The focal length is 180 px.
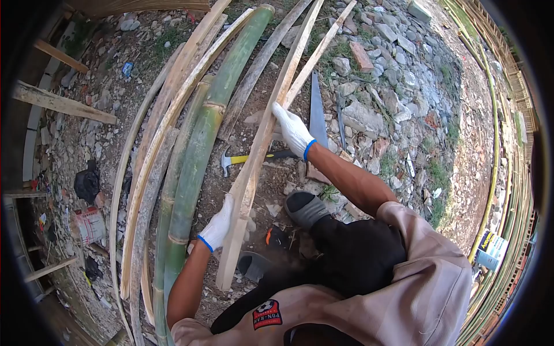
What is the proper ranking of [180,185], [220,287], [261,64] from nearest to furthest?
1. [220,287]
2. [180,185]
3. [261,64]

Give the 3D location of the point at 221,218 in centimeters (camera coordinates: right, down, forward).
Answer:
(-12.5, 11.3, 39.4)

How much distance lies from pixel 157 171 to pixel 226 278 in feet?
1.317

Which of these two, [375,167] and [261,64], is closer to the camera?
[261,64]

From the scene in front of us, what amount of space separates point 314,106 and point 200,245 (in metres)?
0.539

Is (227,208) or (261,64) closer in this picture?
(227,208)

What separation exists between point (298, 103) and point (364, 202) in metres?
0.394

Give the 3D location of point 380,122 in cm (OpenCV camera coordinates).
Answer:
(40.1, -18.3, 57.1)

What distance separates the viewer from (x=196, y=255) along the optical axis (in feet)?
1.111

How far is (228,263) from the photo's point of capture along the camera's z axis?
37.0cm

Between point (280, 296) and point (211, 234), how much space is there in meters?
0.211

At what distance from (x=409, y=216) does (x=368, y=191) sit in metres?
0.122

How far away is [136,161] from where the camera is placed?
0.504 m

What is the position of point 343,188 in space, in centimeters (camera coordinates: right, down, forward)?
(15.7, 4.2, 38.2)

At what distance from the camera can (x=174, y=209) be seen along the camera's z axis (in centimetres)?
45.3

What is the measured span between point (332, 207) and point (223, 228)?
379mm

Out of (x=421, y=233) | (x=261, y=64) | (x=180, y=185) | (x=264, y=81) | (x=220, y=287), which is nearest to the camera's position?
(x=421, y=233)

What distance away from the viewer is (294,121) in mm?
410

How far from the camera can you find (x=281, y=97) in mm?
442

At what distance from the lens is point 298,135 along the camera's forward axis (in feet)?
1.303

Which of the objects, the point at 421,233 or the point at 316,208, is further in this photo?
the point at 316,208

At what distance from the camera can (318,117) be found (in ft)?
1.877

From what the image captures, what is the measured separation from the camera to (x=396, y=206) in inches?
10.22
